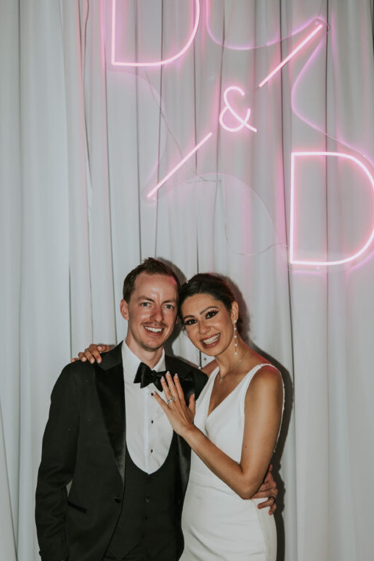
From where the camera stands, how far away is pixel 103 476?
5.47ft

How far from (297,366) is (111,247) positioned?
0.98 m

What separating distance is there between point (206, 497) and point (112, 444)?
38 centimetres

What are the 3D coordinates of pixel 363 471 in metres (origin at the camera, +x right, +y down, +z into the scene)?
(0.79, 0.86, 2.25)

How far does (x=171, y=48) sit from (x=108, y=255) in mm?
974

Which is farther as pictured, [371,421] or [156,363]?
[371,421]

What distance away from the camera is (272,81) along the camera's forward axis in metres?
2.35

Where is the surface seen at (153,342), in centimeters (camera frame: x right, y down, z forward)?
(-12, 22, 178)

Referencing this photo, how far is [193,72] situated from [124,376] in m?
1.42

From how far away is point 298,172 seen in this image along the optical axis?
2.32 meters

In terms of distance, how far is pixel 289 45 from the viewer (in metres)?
2.37

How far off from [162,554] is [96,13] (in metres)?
2.20

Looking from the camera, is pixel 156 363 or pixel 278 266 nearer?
pixel 156 363

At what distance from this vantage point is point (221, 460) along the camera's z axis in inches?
64.4

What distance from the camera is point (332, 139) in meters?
2.37

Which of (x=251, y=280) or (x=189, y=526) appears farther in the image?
(x=251, y=280)

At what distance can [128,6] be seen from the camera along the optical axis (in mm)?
2312

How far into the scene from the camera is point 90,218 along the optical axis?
2.29 metres

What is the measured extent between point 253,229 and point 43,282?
0.97m

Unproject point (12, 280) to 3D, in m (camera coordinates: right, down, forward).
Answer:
(-0.79, 0.00, 2.29)

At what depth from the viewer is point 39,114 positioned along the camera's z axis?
2301 millimetres
